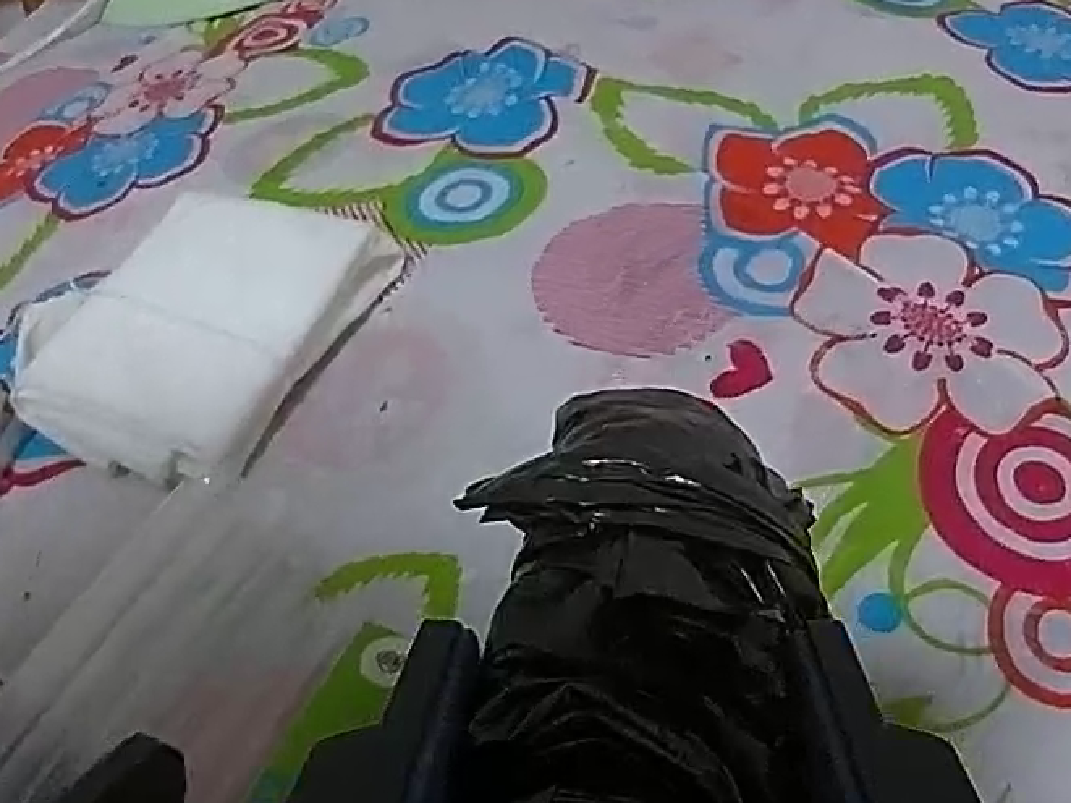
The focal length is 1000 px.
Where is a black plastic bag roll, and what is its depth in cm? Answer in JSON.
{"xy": [633, 769], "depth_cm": 9.8}
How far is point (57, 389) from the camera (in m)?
0.212
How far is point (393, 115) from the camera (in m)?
0.335
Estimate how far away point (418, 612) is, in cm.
19.0
